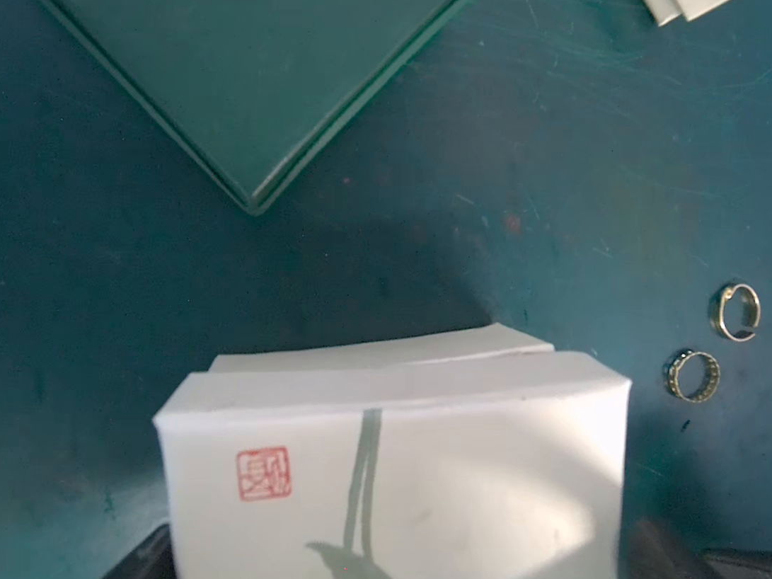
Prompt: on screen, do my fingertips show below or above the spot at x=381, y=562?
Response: above

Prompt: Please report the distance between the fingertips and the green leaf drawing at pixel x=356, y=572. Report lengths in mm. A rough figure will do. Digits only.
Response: 18

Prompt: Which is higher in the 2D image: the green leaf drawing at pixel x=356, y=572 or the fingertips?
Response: the fingertips

